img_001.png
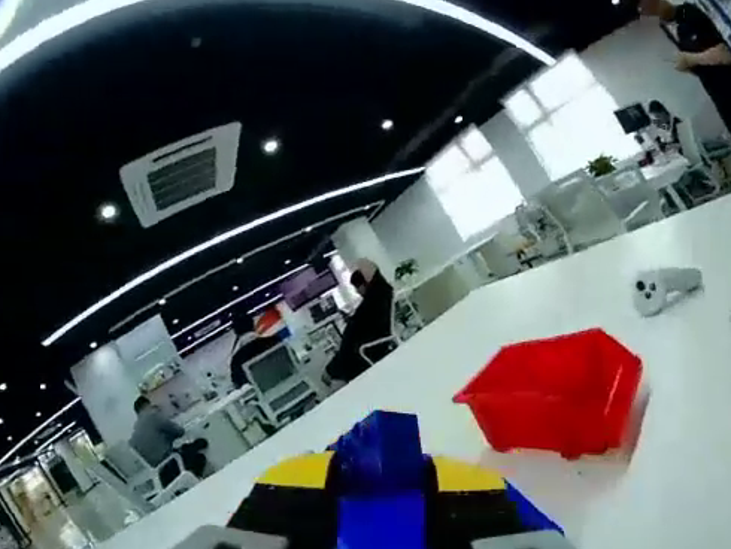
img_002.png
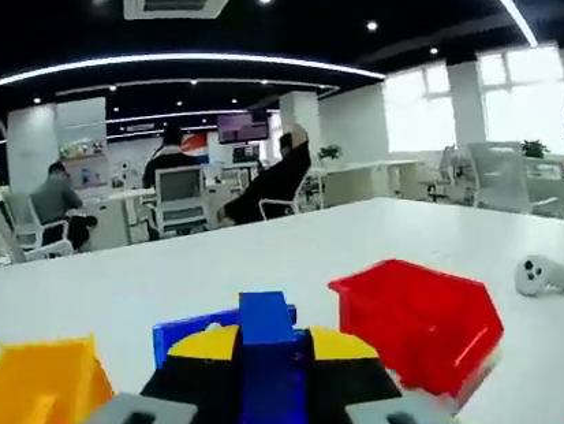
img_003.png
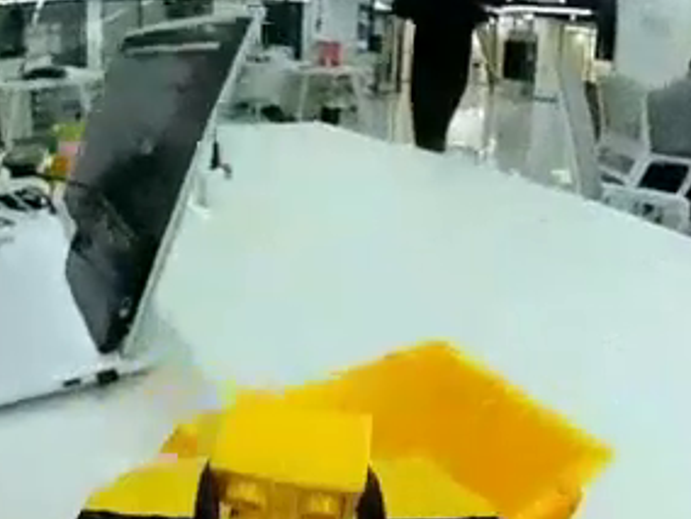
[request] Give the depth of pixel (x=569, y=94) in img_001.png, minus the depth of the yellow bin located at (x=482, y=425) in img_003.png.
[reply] 2.56 metres.
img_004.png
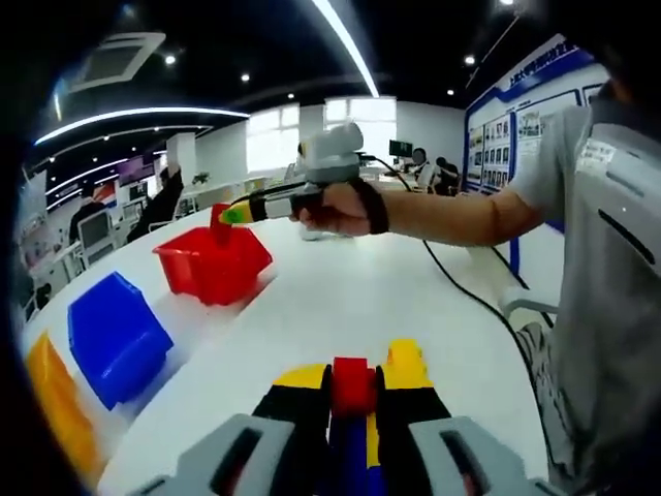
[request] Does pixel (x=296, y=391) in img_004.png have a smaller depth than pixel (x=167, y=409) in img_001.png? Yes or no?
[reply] Yes.
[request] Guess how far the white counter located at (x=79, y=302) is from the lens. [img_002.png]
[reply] ~0.42 metres.
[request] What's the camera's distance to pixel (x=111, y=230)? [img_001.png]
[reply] ~2.11 metres.
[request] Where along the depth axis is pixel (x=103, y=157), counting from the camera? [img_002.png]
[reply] ~3.05 metres.
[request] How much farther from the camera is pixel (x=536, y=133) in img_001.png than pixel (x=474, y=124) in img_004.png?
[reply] 0.80 metres.
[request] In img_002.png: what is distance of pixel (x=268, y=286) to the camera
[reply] ~0.49 metres.
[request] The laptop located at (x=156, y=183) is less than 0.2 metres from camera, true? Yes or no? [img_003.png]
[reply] No.
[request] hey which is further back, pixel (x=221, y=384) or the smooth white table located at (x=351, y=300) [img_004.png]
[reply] The smooth white table located at (x=351, y=300).
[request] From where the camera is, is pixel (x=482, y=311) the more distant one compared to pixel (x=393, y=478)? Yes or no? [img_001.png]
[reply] Yes.
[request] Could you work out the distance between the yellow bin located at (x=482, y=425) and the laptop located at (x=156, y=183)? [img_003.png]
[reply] ~0.26 metres.
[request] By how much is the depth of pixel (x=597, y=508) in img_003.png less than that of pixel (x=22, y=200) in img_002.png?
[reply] 1.48 metres.
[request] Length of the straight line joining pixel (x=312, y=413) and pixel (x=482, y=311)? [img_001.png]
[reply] ~0.54 metres.
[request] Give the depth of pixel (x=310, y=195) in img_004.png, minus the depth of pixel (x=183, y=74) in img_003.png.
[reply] -0.11 metres.
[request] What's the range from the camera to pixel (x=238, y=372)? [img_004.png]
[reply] ~0.17 metres.
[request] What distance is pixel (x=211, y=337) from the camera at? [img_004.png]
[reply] ~0.21 metres.
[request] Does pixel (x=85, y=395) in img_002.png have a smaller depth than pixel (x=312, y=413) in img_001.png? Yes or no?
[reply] Yes.
